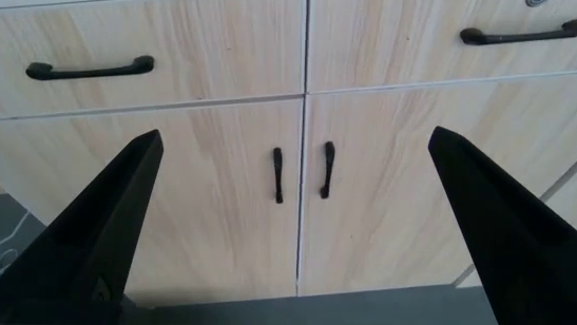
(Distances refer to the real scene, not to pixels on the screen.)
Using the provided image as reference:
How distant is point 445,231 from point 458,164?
2.648ft

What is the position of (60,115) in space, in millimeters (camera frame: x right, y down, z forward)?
(-267, -55, 393)

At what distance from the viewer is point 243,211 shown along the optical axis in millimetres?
634

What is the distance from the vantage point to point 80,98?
1.228 ft

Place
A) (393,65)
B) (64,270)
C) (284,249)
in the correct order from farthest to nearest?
(284,249) > (393,65) > (64,270)

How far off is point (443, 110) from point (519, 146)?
196 mm

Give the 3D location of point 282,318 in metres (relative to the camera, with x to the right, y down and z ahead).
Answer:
(-0.021, 0.475, 1.065)

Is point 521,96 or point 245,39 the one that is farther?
point 521,96

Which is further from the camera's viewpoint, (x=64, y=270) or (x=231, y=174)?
(x=231, y=174)

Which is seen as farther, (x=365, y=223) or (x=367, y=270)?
(x=367, y=270)

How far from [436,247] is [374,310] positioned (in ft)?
1.009

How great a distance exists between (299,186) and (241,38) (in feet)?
0.978

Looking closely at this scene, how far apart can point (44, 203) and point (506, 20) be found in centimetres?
68.7

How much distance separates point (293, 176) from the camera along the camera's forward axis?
0.560 m

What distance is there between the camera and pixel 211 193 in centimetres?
57.3

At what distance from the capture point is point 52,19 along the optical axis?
302mm

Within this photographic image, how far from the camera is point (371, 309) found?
3.524ft

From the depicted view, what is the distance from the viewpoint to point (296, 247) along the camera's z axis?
0.804 metres

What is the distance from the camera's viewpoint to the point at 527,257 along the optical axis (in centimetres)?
7.9

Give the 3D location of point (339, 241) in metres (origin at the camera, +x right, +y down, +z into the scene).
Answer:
(0.113, 0.180, 0.798)

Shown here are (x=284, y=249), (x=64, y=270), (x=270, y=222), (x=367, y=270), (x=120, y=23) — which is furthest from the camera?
(x=367, y=270)

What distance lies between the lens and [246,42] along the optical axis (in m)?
0.351

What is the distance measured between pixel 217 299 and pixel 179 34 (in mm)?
955
